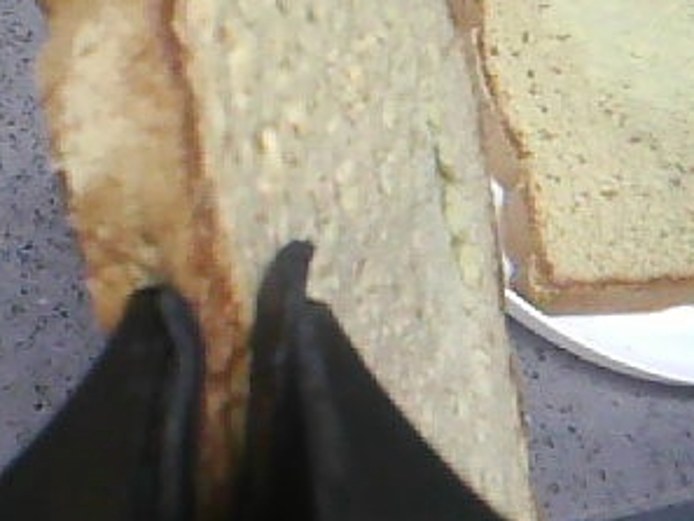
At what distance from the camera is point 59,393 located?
0.30 metres

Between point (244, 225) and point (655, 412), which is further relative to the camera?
point (655, 412)

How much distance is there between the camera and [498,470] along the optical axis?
18.7cm

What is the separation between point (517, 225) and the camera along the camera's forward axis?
13.67 inches

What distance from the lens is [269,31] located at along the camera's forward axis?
0.425 ft

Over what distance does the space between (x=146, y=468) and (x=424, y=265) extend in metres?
0.09

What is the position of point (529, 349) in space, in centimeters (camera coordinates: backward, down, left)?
(-34.7, 2.5, -5.3)

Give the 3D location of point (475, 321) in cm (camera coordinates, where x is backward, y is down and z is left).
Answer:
(-18.4, 0.9, -2.0)

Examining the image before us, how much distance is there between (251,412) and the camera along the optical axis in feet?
0.37

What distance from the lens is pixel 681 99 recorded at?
38.1 centimetres

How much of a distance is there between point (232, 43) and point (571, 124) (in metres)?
0.26

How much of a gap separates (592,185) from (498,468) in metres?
0.18

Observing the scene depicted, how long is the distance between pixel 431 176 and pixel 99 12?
0.225ft

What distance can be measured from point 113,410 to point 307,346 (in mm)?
20

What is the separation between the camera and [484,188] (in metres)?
0.19

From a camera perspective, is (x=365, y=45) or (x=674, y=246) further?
(x=674, y=246)

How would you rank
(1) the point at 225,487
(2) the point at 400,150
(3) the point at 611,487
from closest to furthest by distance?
(1) the point at 225,487 < (2) the point at 400,150 < (3) the point at 611,487

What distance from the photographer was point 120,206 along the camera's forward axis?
4.61 inches

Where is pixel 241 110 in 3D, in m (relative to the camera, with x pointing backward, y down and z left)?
(-0.122, -0.016, 0.011)

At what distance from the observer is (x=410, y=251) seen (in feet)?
0.53

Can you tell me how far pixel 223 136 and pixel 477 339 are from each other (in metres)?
0.08

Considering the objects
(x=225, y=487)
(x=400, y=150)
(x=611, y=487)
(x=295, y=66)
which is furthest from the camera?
(x=611, y=487)
